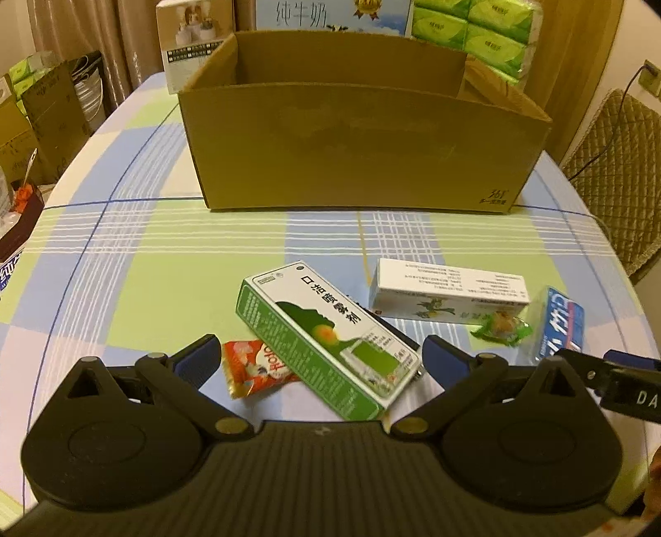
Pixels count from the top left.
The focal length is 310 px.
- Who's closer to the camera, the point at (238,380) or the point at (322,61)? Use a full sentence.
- Between the point at (238,380) and the point at (322,61), the lens is nearest to the point at (238,380).
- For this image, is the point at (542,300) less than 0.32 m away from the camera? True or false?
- True
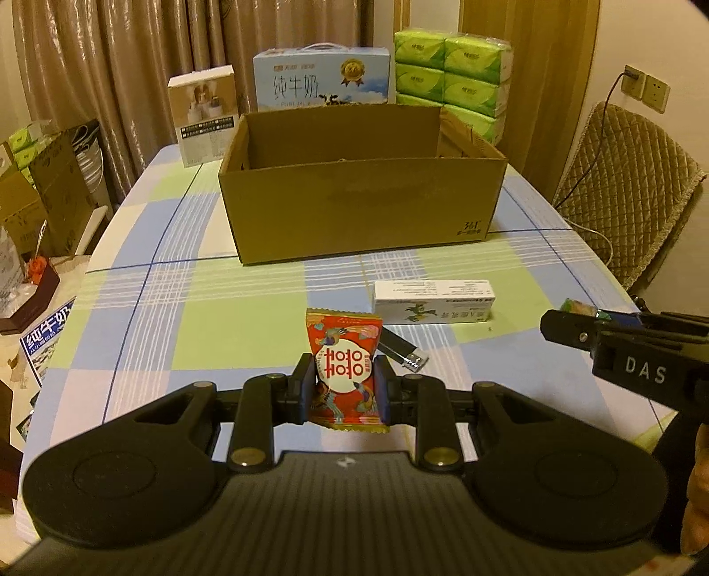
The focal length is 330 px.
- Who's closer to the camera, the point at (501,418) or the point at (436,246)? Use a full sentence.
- Between the point at (501,418) and the point at (436,246), the lens is nearest to the point at (501,418).
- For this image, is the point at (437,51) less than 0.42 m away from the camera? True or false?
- False
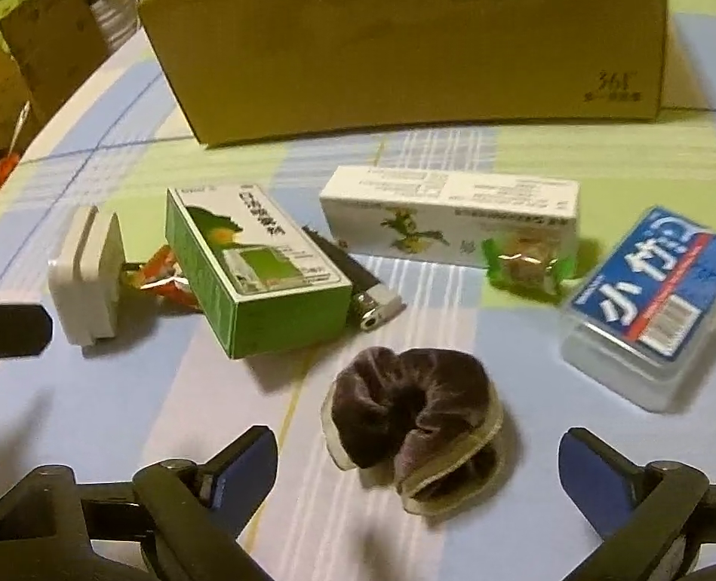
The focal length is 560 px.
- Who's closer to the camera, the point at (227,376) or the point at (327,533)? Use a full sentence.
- Between the point at (227,376) and the point at (327,533), the lens is nearest to the point at (327,533).
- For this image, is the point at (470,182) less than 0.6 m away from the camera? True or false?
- True
